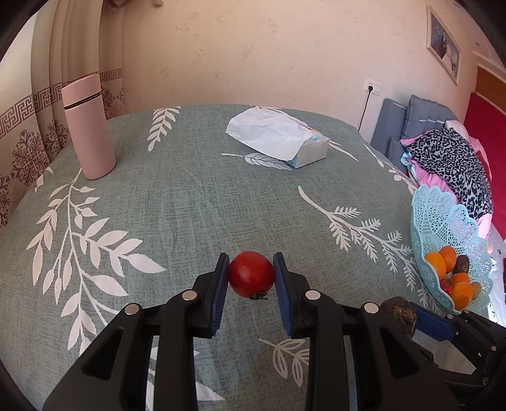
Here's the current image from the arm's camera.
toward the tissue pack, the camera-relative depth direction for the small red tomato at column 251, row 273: farther
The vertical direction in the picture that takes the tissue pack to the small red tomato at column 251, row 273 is down.
